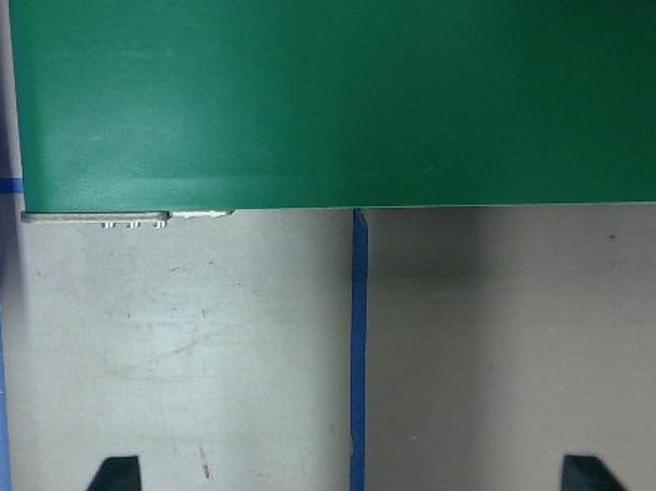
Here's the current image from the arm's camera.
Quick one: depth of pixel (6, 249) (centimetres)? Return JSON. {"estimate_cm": 43.6}
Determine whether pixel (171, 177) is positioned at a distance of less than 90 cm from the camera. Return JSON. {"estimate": true}
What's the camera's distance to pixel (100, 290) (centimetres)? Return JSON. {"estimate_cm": 44.2}
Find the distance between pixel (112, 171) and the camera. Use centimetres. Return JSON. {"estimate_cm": 36.4}
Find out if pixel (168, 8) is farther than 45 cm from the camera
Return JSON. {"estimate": false}
